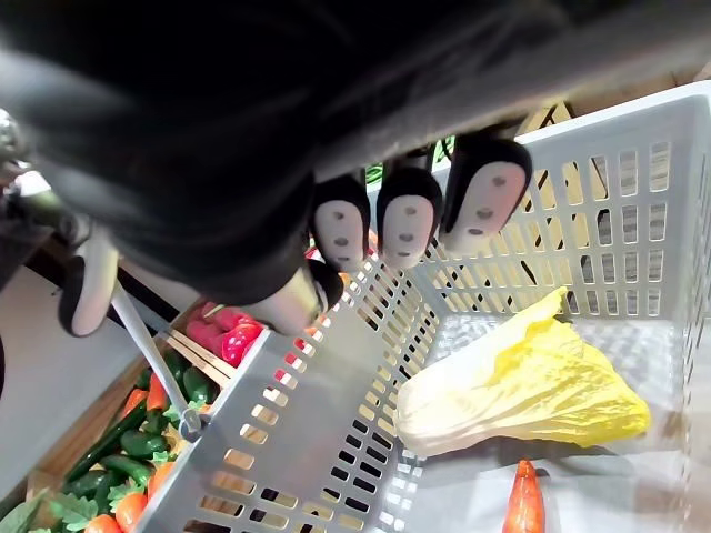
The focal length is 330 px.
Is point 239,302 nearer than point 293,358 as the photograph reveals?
Yes

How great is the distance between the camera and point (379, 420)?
30.6 centimetres

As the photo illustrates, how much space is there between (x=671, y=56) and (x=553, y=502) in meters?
0.282

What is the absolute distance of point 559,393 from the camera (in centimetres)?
22.6

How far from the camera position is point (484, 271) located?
12.31 inches

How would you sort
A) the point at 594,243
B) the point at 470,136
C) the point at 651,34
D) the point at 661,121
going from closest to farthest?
the point at 651,34 → the point at 470,136 → the point at 661,121 → the point at 594,243

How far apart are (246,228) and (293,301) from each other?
0.115 feet

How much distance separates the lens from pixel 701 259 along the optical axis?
0.181 meters

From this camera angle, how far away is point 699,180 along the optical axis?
0.179 meters

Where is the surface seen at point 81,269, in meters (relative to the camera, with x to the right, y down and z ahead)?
(-0.124, -0.005, 0.157)

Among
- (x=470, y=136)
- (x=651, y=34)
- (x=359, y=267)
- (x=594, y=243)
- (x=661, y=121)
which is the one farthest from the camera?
(x=594, y=243)

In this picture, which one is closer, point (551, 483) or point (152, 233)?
point (152, 233)

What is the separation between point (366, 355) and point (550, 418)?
0.145 metres

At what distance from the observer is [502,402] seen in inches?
9.58

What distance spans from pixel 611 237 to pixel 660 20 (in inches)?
9.40

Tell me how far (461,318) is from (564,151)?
0.204 meters

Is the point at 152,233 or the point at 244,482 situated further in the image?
the point at 244,482

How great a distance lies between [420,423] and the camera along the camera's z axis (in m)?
0.281

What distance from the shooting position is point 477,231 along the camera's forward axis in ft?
0.332

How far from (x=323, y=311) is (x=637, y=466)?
25.2 centimetres

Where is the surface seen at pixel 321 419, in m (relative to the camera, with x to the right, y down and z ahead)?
(-0.019, 0.109, 0.261)

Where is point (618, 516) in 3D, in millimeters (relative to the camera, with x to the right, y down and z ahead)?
(174, 152, 211)

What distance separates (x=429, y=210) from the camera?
93 mm
